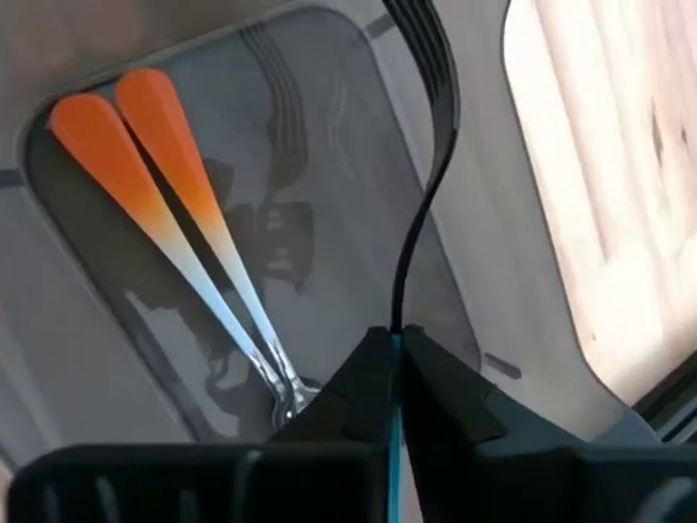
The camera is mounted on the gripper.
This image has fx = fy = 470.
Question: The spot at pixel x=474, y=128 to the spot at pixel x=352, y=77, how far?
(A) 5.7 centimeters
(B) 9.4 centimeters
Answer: (A)

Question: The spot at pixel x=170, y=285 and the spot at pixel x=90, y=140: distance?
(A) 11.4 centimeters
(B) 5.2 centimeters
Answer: (B)

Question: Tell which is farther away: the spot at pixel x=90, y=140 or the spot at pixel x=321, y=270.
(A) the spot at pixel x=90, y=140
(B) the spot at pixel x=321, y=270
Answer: (B)

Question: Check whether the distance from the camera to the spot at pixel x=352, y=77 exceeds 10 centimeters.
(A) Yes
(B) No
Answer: (A)

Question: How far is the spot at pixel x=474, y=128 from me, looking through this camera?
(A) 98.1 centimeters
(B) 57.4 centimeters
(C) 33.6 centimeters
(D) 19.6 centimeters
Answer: (D)

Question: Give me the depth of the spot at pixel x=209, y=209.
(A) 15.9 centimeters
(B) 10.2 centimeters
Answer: (A)

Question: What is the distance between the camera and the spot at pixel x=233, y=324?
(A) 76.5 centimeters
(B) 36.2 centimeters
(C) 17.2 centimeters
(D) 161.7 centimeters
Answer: (C)

